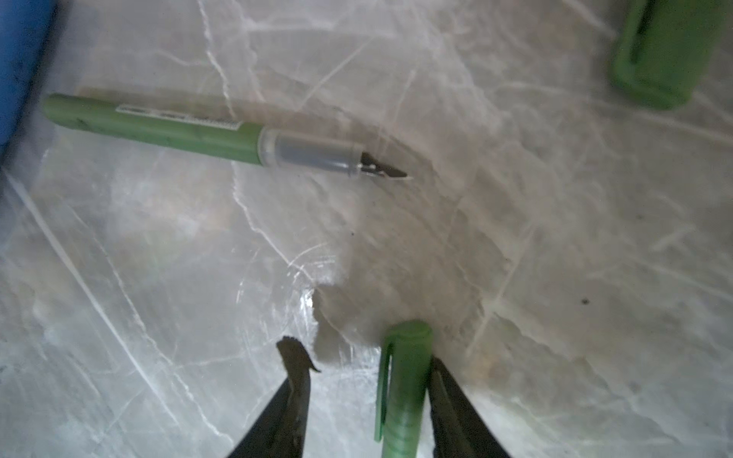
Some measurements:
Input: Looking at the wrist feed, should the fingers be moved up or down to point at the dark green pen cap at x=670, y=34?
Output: Should be up.
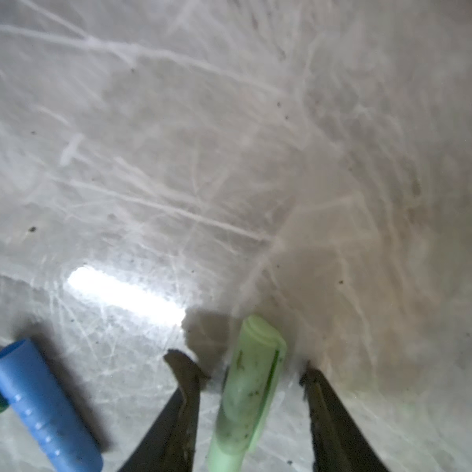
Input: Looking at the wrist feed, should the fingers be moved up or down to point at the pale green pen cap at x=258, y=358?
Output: Should be up.
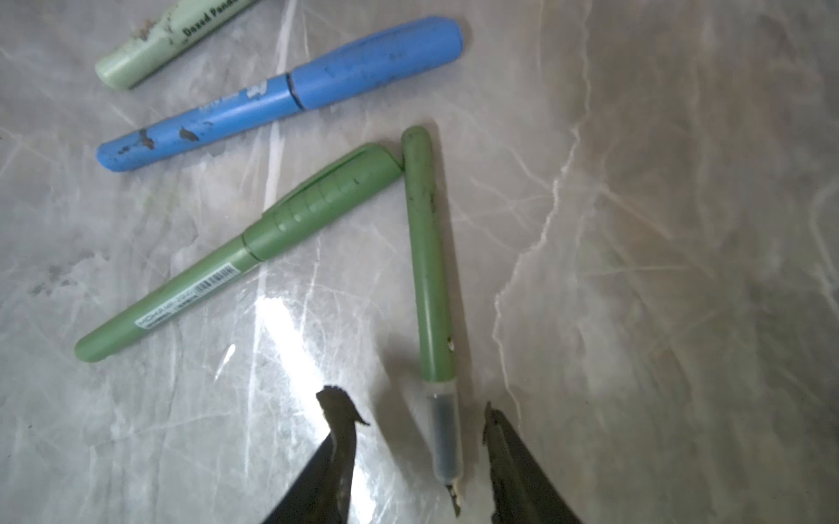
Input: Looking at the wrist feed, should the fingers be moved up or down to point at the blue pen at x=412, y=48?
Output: Should be up.
